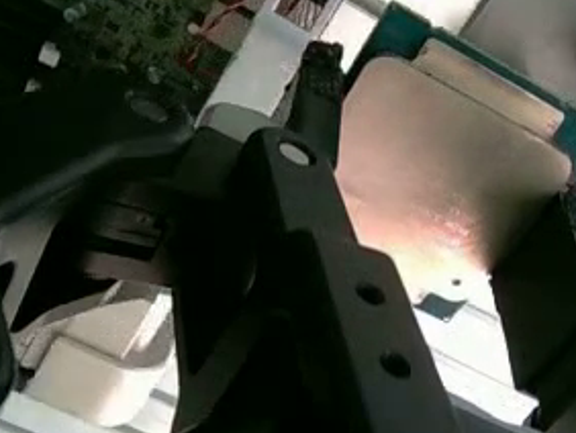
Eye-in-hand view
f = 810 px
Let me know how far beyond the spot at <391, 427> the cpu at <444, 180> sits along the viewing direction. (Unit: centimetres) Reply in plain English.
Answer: That's about 7.3 cm.
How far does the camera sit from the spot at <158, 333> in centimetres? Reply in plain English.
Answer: I'd say 28.4 cm.
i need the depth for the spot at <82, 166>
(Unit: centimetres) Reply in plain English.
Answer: Depth: 9.4 cm.
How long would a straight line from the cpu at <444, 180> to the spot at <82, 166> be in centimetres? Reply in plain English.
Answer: Estimated: 7.1 cm.
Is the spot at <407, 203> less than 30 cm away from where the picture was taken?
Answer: Yes.
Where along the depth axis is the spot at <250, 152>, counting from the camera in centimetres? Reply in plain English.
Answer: It's roughly 11.0 cm from the lens.
